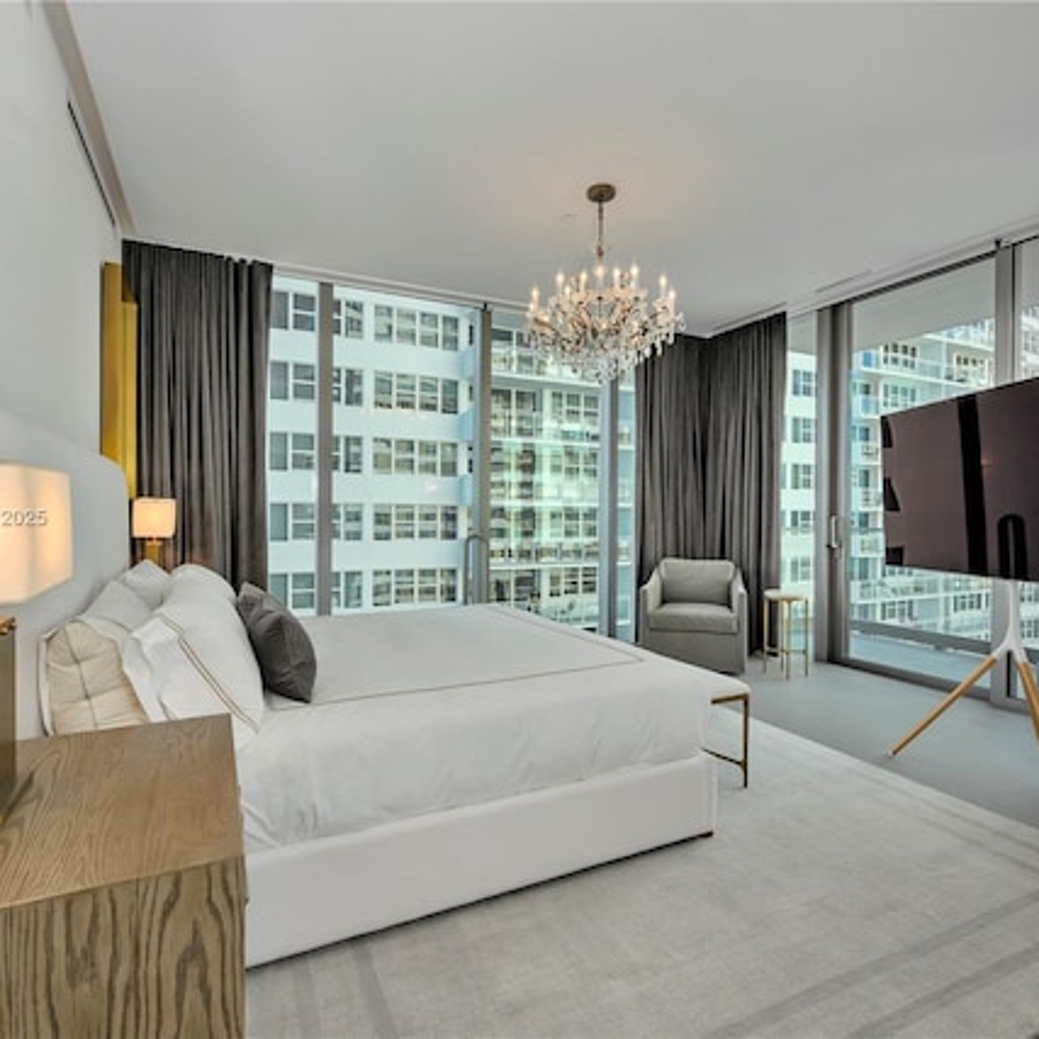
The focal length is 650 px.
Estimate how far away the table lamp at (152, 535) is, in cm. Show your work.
Opposite edges: (160, 497), (160, 565)
Physical size: about 40.0 cm
Size in pixels = 565 - 497 = 68 px
Depth = focal length * physical size / size in pixels = 650 * 40.0 / 68 = 382.4 cm
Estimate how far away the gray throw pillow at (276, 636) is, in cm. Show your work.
Opposite edges: (257, 585), (297, 702)
Physical size: about 39.0 cm
Size in pixels = sqrt((297 - 257)^2 + (702 - 585)^2) = 124 px
Depth = focal length * physical size / size in pixels = 650 * 39.0 / 124 = 204.4 cm
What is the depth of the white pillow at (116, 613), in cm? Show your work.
Opposite edges: (96, 592), (140, 627)
Physical size: about 18.2 cm
Size in pixels = sqrt((140 - 96)^2 + (627 - 592)^2) = 56 px
Depth = focal length * physical size / size in pixels = 650 * 18.2 / 56 = 211.2 cm
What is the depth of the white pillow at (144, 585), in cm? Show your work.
Opposite edges: (124, 570), (160, 606)
Physical size: about 20.8 cm
Size in pixels = sqrt((160 - 124)^2 + (606 - 570)^2) = 51 px
Depth = focal length * physical size / size in pixels = 650 * 20.8 / 51 = 265.1 cm
